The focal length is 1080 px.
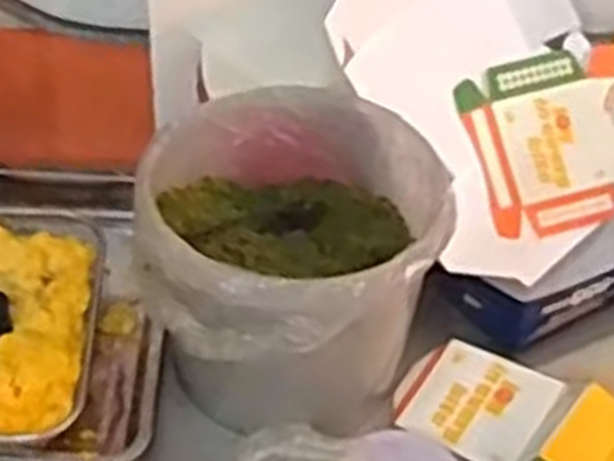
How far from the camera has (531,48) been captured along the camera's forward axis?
3.832ft

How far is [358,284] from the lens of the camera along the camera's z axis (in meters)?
0.86

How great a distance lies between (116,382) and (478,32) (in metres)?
0.51

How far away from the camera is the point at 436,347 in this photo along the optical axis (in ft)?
3.62

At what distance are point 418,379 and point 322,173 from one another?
21.4cm

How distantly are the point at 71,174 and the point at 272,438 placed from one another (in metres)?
0.44

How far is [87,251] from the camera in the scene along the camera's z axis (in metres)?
1.13

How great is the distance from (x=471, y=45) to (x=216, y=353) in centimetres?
44.9

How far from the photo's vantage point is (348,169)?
42.33 inches

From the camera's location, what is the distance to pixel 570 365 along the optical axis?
1100mm

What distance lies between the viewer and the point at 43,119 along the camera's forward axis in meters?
1.36

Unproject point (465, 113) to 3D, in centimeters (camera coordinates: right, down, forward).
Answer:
(15.5, -11.8, 113.3)

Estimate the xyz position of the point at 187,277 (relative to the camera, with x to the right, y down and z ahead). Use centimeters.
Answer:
(-9.8, 3.9, 88.5)

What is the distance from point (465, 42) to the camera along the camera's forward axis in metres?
1.13

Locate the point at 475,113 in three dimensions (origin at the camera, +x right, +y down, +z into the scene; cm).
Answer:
(16.5, -11.9, 113.6)

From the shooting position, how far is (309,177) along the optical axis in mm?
1086

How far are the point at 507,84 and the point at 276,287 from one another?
42.1 centimetres
